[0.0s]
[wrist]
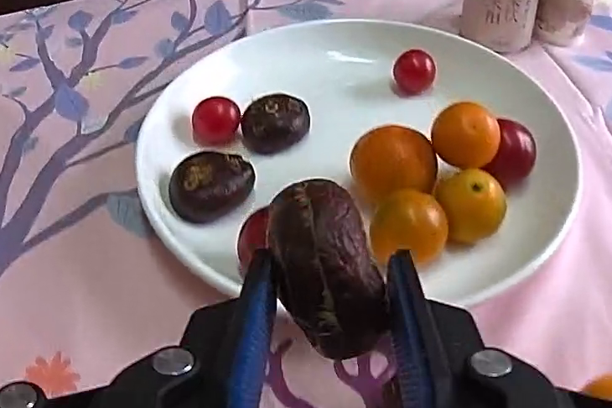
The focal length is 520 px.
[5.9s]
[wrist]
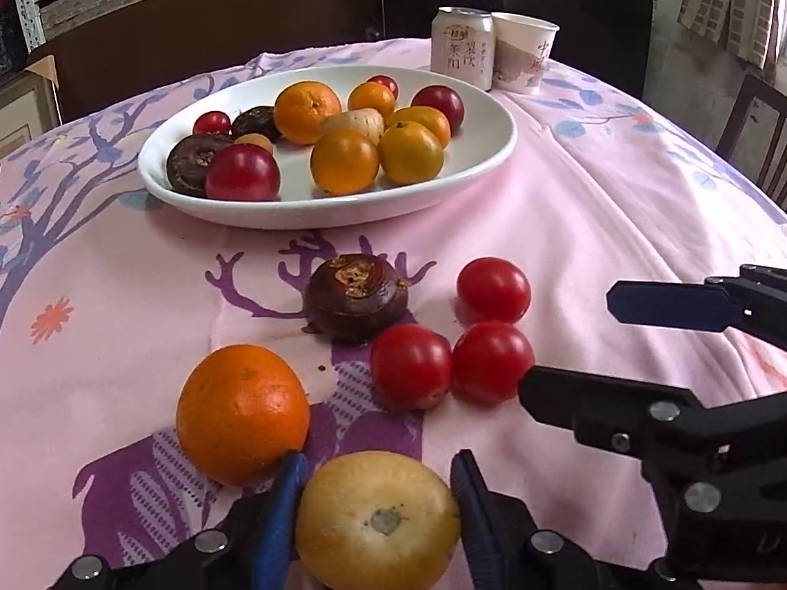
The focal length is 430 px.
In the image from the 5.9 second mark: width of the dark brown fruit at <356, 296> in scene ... 4.2 cm
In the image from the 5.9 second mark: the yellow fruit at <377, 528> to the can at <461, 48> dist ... 40.7 cm
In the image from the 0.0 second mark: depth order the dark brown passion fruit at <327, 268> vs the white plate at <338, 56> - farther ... the white plate
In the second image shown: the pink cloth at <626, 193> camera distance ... 24.7 cm
